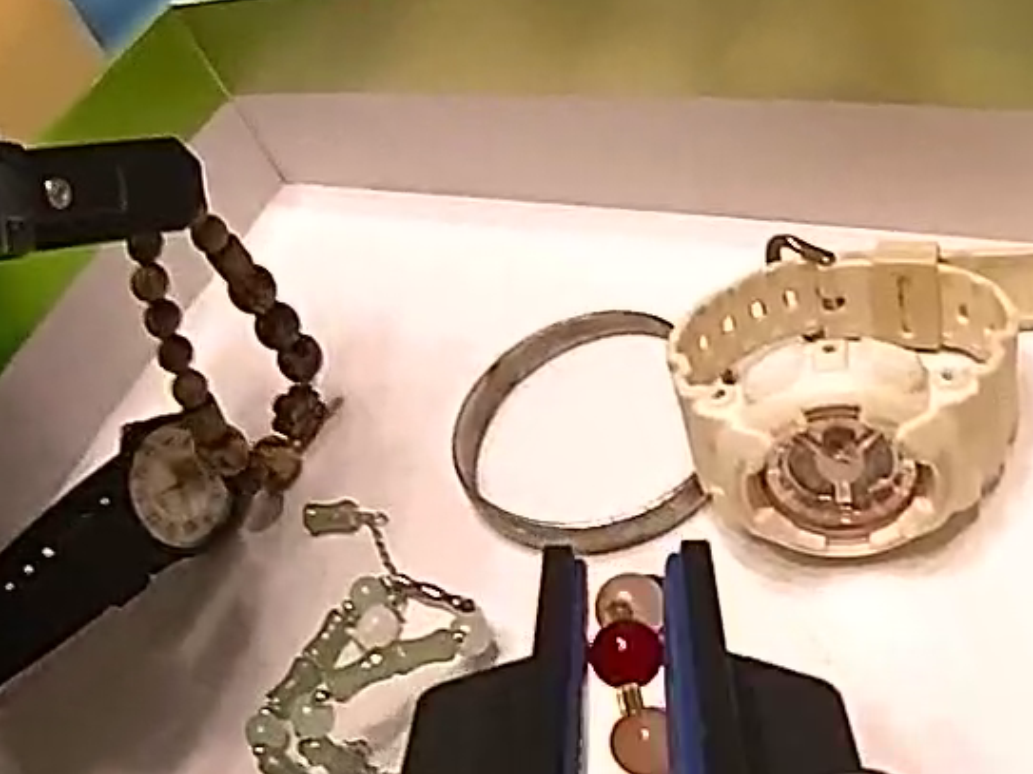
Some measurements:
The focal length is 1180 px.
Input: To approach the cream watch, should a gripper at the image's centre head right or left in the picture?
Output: right
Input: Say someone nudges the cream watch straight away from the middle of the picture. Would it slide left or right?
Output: right
